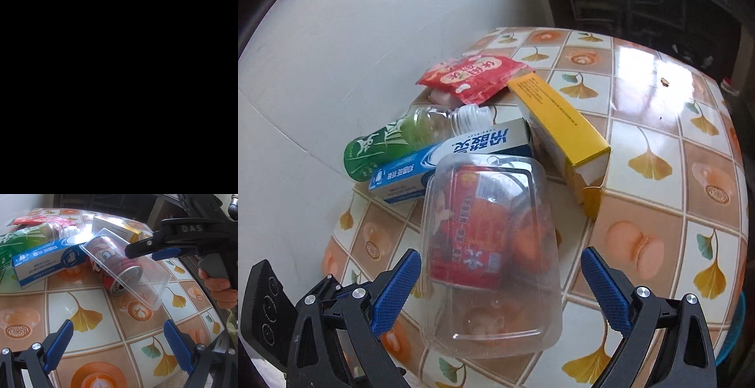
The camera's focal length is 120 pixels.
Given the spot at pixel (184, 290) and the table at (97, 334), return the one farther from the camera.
The spot at pixel (184, 290).
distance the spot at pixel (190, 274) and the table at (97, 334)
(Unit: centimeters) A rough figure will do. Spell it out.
Thirty-four centimetres.
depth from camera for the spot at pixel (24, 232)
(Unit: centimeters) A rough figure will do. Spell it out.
Fifteen centimetres.
